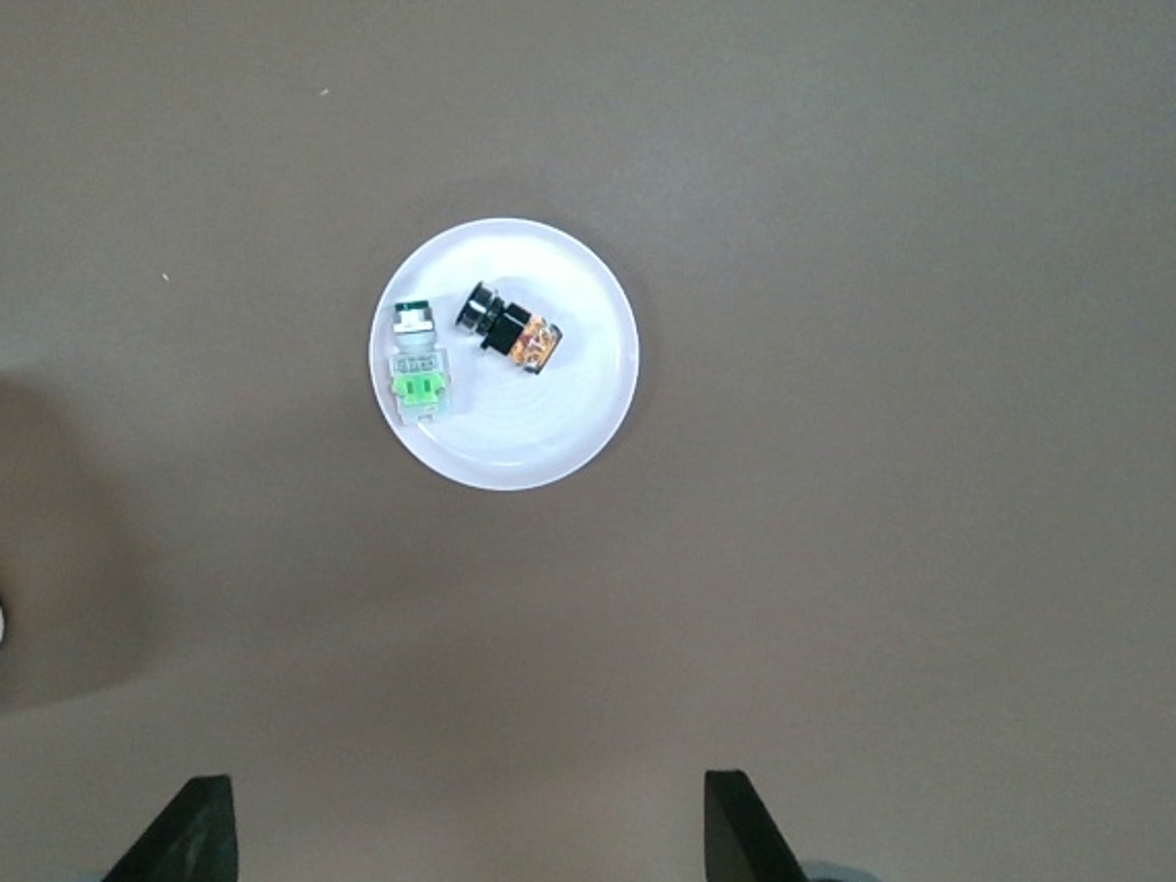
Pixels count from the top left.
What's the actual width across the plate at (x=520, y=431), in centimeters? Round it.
18 cm

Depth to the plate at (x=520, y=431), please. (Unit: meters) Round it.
0.57 m

